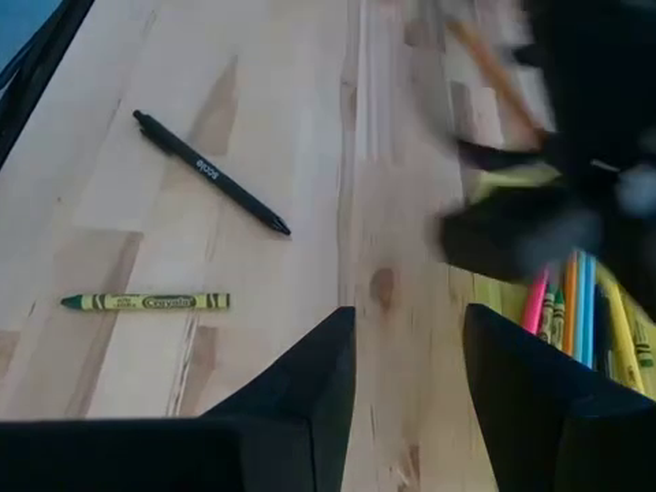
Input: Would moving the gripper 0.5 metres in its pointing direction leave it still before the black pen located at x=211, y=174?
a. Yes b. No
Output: b
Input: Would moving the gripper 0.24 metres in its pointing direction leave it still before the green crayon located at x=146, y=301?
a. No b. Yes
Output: a
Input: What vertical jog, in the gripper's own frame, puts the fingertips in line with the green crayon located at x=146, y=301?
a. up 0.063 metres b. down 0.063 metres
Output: b
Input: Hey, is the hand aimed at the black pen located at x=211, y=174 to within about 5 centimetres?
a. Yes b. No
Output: b
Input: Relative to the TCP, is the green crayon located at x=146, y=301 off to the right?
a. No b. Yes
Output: a
